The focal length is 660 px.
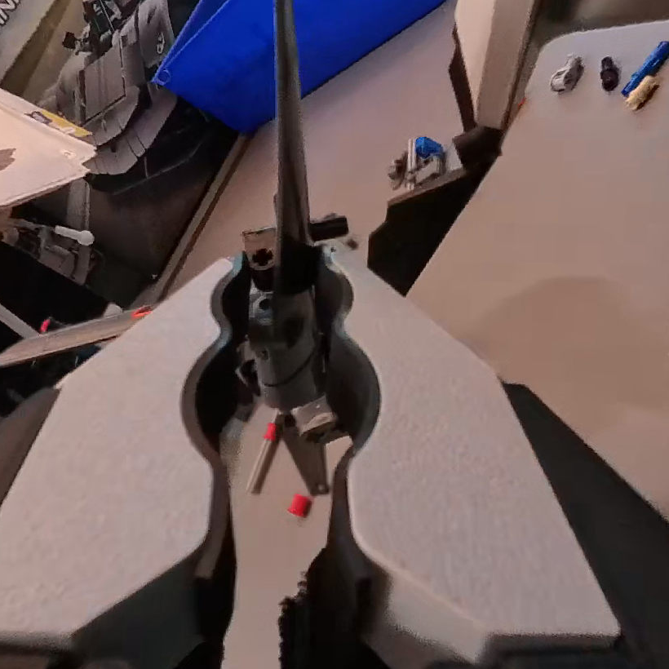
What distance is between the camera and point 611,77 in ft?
0.887

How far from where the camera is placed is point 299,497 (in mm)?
275

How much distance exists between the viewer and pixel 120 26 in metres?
0.606

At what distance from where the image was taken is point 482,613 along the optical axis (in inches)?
2.63

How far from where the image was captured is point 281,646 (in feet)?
0.811

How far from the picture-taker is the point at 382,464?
8.3 centimetres

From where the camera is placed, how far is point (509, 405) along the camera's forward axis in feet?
0.306
